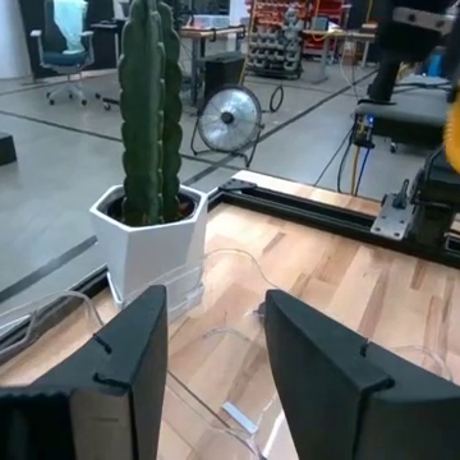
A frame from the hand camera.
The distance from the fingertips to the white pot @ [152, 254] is 36.3 cm.
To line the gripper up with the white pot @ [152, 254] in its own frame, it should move 4.7 cm left and 12.7 cm down.
